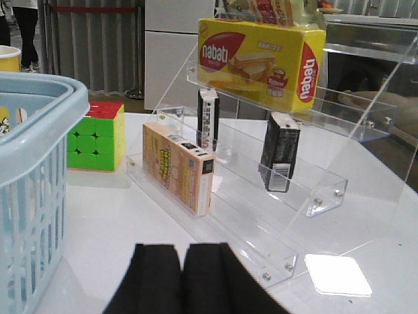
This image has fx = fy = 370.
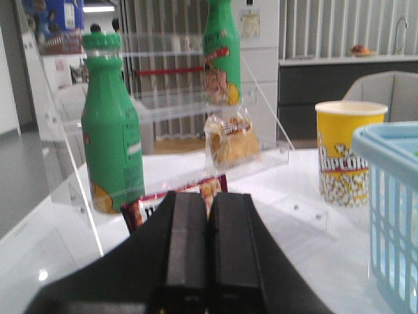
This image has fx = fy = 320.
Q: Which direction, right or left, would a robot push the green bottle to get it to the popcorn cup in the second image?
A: Right.
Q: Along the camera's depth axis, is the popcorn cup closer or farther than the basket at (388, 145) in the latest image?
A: Farther.
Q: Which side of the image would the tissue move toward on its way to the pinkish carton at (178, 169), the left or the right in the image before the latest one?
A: Left.
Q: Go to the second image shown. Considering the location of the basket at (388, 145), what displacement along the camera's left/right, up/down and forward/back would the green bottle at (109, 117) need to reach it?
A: 28.6 cm right, 3.0 cm down, 4.4 cm back.
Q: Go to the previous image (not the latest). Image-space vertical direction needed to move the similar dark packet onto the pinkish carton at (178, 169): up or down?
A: Down.
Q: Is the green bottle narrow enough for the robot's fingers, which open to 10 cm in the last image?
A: Yes.
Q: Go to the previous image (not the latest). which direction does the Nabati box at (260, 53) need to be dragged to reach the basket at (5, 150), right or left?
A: Left.
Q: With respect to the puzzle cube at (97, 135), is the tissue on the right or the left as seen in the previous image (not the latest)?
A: Right.
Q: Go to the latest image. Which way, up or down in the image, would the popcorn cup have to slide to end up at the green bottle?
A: Up.
